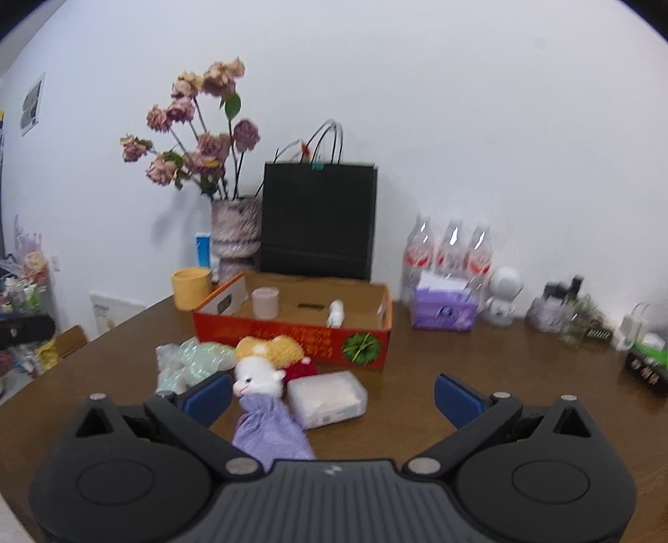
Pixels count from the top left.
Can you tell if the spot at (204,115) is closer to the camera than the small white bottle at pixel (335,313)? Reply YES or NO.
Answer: NO
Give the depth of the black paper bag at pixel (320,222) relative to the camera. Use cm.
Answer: 66.3 centimetres
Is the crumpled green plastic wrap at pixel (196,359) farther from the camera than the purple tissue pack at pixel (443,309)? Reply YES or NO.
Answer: NO
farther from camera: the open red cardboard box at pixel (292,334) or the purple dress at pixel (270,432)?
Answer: The open red cardboard box
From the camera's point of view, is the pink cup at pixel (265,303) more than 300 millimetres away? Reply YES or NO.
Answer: YES
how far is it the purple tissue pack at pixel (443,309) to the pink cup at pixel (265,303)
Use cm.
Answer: 36.6 centimetres
